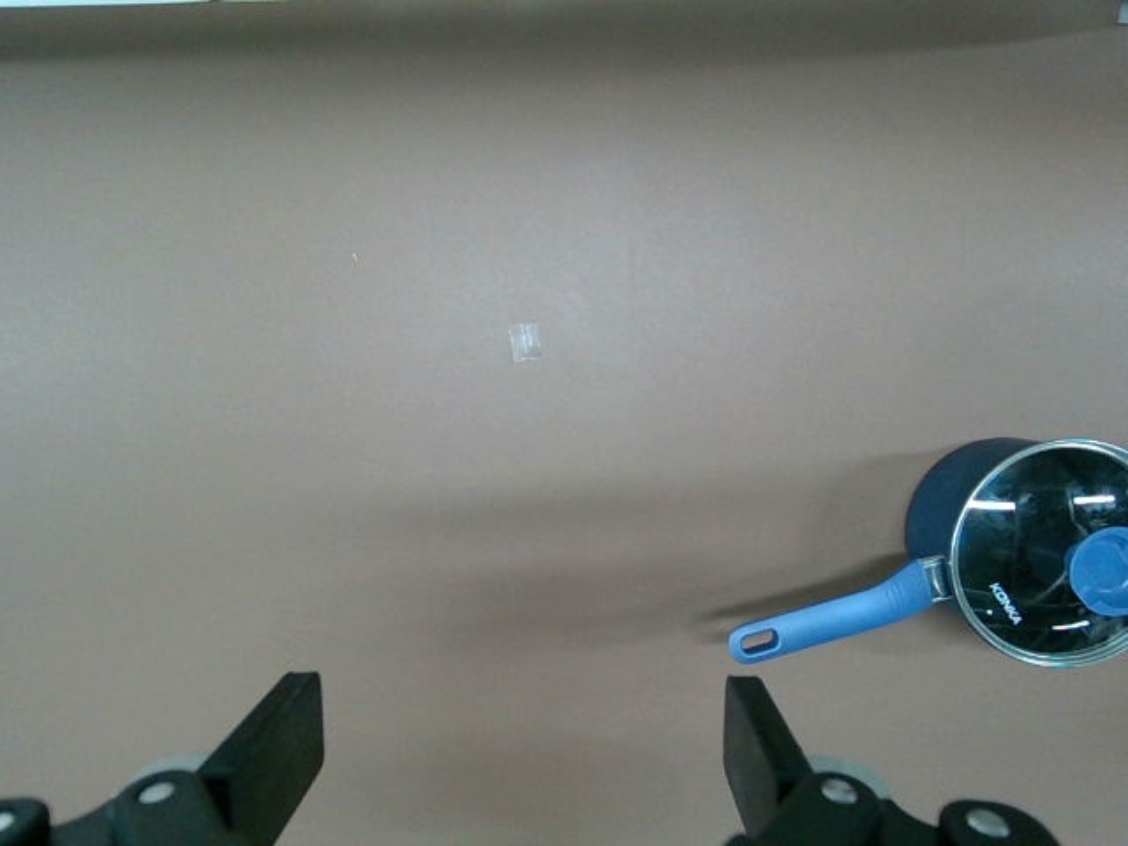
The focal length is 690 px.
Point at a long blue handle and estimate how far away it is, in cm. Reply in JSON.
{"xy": [903, 594], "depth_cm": 50.1}
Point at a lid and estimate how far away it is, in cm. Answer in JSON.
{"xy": [1040, 564], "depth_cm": 49.6}
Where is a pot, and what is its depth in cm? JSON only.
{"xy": [1016, 524], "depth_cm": 49.8}
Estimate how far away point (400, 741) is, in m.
0.602
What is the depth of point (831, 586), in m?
0.586
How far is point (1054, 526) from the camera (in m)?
0.498
